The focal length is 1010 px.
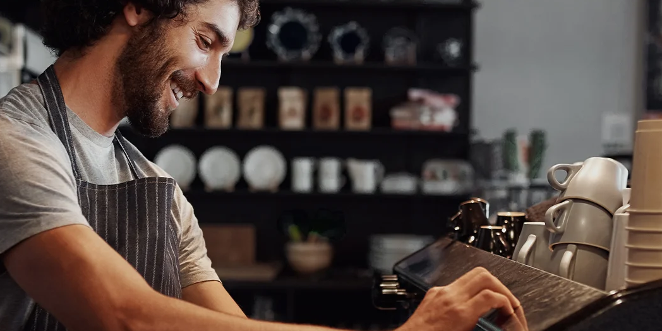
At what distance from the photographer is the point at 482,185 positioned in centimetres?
501

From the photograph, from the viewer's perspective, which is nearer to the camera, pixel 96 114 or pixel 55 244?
pixel 55 244

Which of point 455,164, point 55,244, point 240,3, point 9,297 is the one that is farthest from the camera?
point 455,164

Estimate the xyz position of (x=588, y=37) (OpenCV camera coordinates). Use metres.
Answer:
(1.41, -0.70, 5.58)

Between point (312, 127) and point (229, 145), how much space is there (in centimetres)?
49

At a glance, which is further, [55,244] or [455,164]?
[455,164]

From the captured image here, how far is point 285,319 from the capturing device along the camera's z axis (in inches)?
191

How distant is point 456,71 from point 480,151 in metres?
0.42

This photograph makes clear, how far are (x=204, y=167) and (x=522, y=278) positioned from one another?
4.08 metres

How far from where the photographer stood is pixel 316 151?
17.3 feet

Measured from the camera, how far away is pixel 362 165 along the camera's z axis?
16.4 ft

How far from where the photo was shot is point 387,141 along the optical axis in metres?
5.25

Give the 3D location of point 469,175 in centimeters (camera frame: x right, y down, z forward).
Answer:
(69, 5, 504)

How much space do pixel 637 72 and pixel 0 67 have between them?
3.47 meters

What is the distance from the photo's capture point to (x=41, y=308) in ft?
3.99

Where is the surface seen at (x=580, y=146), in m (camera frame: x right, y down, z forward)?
(1.37, -0.11, 5.58)

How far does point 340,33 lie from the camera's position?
16.6ft

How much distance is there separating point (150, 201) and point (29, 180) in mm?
246

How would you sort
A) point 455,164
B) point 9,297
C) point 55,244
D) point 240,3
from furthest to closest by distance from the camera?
point 455,164
point 240,3
point 9,297
point 55,244

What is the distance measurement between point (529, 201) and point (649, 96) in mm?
1522

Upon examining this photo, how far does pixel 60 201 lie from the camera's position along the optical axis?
42.0 inches

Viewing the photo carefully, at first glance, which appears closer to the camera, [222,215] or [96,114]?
[96,114]

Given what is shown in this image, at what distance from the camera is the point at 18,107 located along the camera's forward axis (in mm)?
1255
